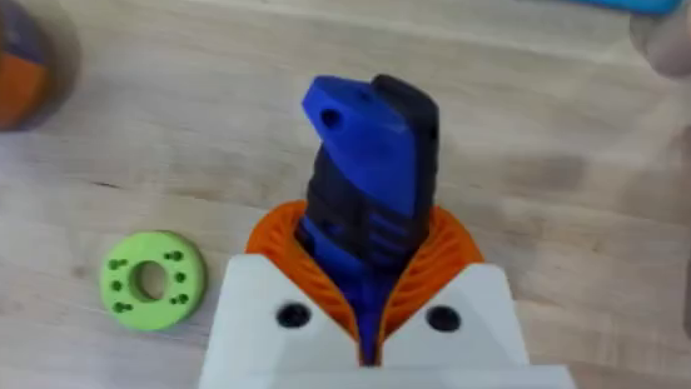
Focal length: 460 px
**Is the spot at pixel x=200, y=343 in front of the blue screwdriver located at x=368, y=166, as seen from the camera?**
No

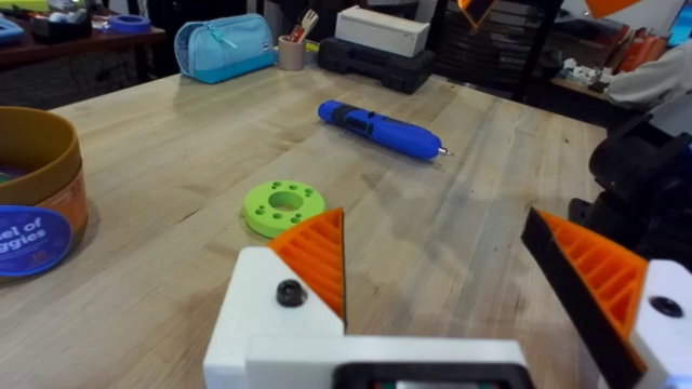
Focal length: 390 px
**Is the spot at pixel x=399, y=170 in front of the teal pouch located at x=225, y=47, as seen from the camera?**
Yes

